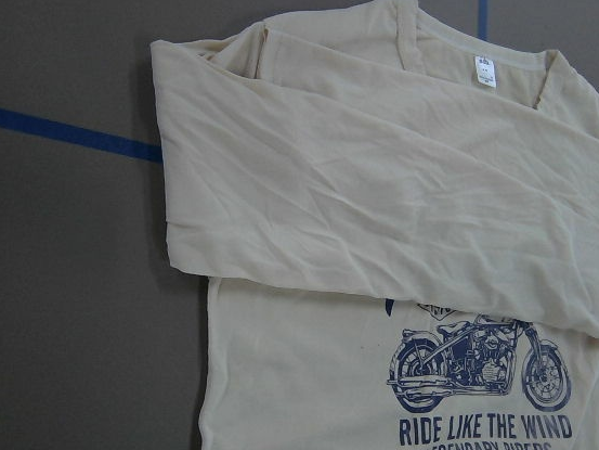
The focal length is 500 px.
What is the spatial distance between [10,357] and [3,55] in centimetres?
15.7

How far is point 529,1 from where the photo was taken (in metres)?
0.467

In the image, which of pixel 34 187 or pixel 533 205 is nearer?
pixel 34 187

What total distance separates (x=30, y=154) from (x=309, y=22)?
20.1 centimetres

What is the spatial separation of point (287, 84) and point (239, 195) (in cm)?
8.8

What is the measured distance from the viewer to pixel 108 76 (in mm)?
288

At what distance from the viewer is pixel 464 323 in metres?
0.374

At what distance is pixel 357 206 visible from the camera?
0.337 m

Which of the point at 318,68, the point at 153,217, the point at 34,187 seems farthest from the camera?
the point at 318,68

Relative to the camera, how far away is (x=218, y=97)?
0.989ft

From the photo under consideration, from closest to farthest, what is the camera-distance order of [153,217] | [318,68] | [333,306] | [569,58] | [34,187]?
1. [34,187]
2. [153,217]
3. [333,306]
4. [318,68]
5. [569,58]

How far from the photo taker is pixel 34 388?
247 mm

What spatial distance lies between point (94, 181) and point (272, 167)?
10.3 centimetres

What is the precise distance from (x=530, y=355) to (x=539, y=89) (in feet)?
0.765

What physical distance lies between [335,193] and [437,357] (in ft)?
0.456

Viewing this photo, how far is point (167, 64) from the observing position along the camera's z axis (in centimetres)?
29.5

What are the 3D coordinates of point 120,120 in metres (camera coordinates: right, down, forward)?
(-0.102, -0.059, 0.287)

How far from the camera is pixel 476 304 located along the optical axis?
0.373 metres

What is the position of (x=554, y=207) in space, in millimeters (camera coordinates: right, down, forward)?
(211, -14, 421)

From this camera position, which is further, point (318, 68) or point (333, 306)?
point (318, 68)

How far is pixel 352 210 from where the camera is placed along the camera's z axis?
335mm

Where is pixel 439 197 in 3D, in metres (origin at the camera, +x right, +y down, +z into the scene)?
(0.102, -0.020, 0.370)
